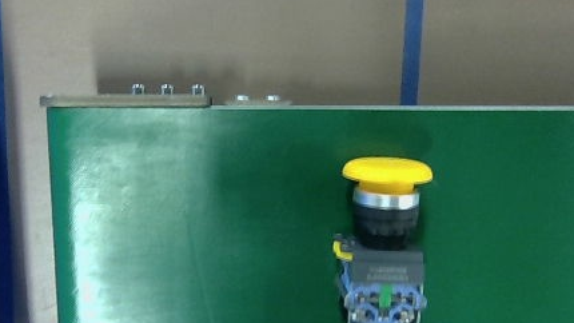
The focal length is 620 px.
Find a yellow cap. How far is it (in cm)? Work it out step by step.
Pixel: (386, 175)
Endpoints: (342, 172), (431, 178)
Apparent size = sqrt((431 - 342)^2 + (178 - 172)^2) = 89 px
True size: about 4.3 cm
Distance from the camera = focal length * true size / apparent size = 620 * 4.3 / 89 = 30.0 cm
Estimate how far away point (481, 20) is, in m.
0.356
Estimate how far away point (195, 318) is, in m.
0.315
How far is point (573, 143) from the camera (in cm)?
30.2
